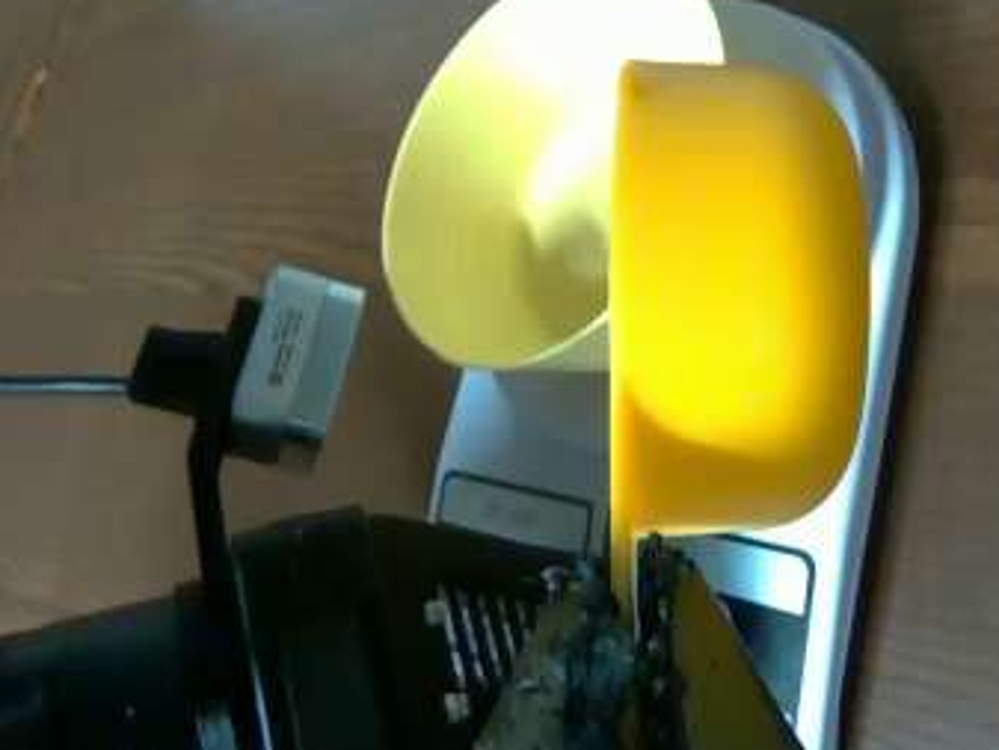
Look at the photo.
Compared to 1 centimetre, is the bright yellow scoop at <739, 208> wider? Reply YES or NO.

YES

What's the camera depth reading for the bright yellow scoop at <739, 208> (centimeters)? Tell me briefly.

About 10.3 centimetres from the camera.

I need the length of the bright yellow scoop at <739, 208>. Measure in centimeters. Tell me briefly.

5.2 centimetres, roughly.

